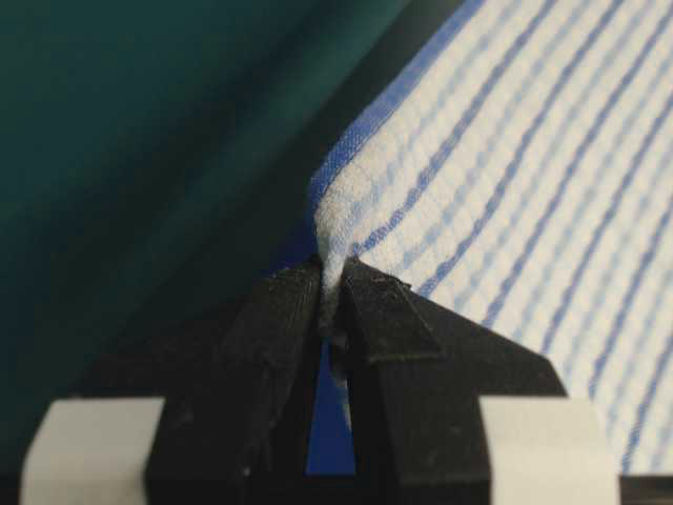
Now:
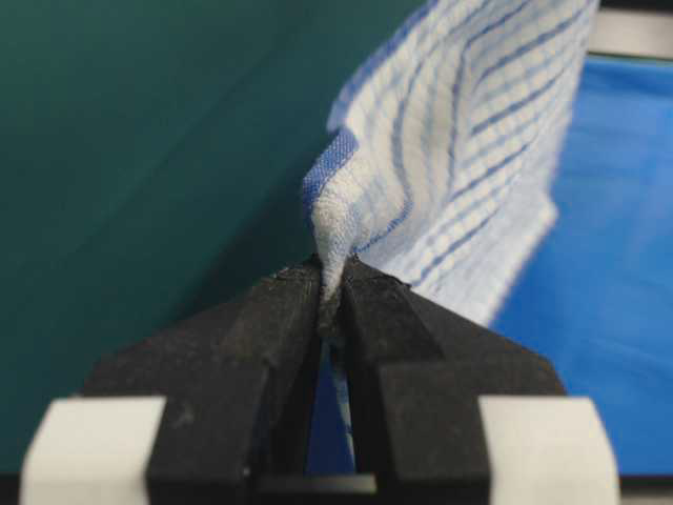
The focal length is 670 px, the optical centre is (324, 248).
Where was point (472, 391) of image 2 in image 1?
on the gripper
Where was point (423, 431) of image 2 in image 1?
on the gripper
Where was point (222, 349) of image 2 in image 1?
on the gripper
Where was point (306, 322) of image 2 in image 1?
on the gripper
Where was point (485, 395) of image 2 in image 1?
on the gripper
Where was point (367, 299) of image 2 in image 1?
on the gripper
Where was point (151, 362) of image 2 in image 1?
on the gripper
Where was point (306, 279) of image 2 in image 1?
on the gripper
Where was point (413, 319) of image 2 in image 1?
on the gripper
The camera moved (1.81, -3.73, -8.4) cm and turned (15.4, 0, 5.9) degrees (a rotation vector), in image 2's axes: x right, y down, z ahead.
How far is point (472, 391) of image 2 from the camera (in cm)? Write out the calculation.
Same point in image 1: it moves with the camera, so can't triangulate
Estimated depth ≈ 8.8 cm
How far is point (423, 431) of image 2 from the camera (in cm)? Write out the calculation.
Same point in image 1: it moves with the camera, so can't triangulate
Estimated depth ≈ 8.0 cm
